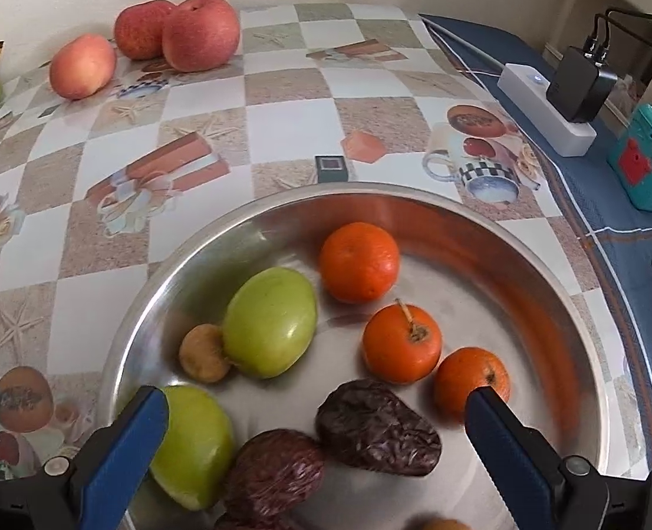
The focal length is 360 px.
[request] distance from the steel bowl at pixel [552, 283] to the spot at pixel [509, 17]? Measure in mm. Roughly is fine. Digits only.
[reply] 499
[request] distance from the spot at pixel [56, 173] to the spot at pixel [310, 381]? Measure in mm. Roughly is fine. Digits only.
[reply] 243
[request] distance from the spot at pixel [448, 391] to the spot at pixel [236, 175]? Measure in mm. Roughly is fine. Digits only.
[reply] 172
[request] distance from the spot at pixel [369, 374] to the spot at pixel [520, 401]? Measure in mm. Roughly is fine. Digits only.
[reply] 83
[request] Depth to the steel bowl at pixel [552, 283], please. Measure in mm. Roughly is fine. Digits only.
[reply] 160
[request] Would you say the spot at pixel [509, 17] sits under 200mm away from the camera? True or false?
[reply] false
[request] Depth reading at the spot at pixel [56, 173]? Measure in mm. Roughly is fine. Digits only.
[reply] 217
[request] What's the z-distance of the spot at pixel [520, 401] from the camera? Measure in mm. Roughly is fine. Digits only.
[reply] 157
